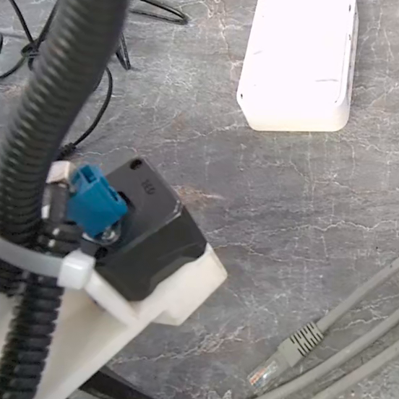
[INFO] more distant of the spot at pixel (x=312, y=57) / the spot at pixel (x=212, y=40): the spot at pixel (x=212, y=40)
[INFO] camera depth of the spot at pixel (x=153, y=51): 40.2 cm
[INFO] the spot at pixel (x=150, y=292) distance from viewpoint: 17.8 cm
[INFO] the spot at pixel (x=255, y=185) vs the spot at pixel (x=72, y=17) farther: the spot at pixel (x=255, y=185)
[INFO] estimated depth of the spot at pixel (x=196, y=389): 27.0 cm
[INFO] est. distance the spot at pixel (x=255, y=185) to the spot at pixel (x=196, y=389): 11.7 cm
